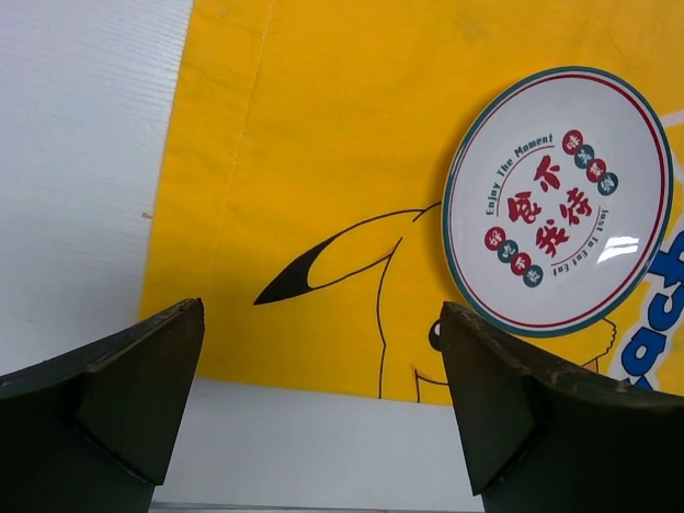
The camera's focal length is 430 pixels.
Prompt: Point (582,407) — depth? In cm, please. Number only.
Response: 6.3

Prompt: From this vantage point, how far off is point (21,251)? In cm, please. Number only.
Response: 25.5

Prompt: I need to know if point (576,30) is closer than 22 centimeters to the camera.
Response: No

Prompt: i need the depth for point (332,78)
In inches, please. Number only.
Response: 10.9

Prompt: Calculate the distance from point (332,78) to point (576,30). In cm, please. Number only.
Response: 18.7

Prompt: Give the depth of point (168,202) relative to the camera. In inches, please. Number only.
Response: 10.6

